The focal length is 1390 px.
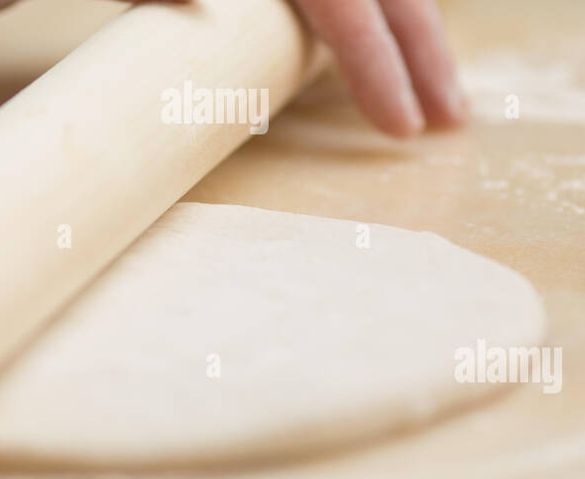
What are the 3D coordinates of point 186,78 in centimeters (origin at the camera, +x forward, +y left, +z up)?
(135, 10, 16)

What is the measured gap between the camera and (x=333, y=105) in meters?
1.75

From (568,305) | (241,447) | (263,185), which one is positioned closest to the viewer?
(241,447)

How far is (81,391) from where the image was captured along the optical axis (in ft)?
3.57

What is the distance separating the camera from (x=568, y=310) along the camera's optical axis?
128 centimetres

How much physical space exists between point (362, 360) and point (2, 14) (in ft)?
3.51

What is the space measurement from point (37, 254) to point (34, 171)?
0.07 m

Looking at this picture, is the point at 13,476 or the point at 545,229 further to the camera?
the point at 545,229

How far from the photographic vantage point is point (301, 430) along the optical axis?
3.48 feet

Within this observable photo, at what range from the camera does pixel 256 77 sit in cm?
148

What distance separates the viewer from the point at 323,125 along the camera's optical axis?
1686mm

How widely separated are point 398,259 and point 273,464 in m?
0.29

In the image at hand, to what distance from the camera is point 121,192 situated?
124cm

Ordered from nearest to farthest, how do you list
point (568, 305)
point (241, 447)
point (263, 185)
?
1. point (241, 447)
2. point (568, 305)
3. point (263, 185)

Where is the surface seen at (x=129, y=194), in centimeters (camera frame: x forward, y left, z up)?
(125, 15, 4)

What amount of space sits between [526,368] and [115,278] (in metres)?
0.37

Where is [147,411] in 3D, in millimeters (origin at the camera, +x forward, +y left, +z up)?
(1066, 111, -132)

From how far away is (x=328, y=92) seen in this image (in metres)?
1.79

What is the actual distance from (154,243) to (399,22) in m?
0.47

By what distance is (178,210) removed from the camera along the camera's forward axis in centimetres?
140

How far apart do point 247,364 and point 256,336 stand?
4 centimetres

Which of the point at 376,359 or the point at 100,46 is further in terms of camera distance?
the point at 100,46

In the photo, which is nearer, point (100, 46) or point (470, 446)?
point (470, 446)
